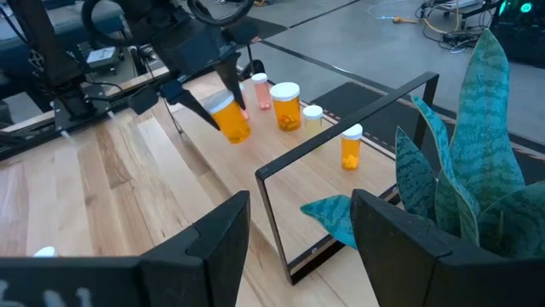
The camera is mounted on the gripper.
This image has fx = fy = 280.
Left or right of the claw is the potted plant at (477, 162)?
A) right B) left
A

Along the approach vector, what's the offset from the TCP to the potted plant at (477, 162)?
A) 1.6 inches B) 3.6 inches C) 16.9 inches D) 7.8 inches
B

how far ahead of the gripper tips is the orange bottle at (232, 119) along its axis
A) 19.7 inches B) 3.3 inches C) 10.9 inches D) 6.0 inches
C

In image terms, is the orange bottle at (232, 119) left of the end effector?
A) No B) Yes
B

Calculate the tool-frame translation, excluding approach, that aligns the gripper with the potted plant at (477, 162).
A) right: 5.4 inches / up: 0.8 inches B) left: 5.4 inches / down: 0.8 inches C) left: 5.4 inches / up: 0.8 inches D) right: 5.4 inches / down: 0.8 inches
D

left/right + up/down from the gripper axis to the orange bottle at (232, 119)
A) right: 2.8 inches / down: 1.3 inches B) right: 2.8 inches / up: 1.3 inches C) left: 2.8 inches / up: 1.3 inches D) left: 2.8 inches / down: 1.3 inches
D

